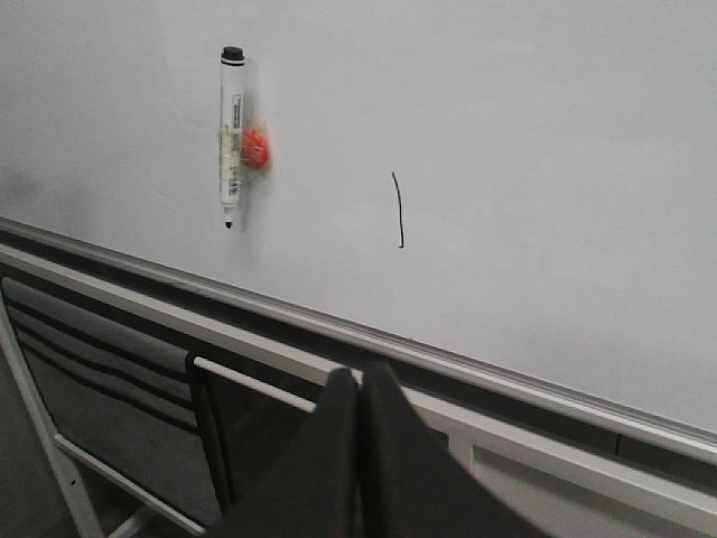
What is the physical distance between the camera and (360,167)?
1.185 feet

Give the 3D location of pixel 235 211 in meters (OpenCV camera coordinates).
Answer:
(-0.104, -0.038, 0.448)

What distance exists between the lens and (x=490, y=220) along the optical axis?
0.326m

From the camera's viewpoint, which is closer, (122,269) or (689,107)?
(689,107)

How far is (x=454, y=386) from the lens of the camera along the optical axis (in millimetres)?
407

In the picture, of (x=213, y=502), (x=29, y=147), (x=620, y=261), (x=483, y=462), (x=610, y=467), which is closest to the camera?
(x=620, y=261)

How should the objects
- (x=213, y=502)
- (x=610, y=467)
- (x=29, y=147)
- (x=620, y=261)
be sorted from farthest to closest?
1. (x=213, y=502)
2. (x=29, y=147)
3. (x=610, y=467)
4. (x=620, y=261)

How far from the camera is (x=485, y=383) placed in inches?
14.69

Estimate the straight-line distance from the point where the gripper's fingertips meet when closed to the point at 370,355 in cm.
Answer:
32.1

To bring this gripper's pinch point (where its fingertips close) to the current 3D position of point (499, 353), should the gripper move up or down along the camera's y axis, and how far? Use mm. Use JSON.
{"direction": "down", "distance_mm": 31}

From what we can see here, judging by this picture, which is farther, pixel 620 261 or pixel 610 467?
pixel 610 467

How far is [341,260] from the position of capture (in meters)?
0.405

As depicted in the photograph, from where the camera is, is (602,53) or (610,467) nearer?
(602,53)

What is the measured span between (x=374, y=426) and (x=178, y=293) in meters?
0.502

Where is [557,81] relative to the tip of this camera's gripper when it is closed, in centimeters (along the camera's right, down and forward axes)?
(9.6, -12.0, 15.9)

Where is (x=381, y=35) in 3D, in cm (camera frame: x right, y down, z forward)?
(1.1, -12.8, 31.7)

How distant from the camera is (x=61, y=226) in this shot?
61.9cm

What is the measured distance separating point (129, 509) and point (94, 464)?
0.354 metres

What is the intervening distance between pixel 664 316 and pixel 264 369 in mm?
353

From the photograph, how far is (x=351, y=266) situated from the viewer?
0.401m

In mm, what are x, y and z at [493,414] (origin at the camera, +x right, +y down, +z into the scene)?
(96, 115, 404)

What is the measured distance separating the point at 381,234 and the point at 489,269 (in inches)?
3.05

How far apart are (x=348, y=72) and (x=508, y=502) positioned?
0.339 m

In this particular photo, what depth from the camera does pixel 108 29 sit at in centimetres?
44.3

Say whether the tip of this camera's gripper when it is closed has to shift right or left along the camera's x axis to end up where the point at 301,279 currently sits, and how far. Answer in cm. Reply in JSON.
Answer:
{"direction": "left", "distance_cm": 4.9}

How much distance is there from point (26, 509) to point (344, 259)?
1.057 meters

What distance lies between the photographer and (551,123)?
0.936ft
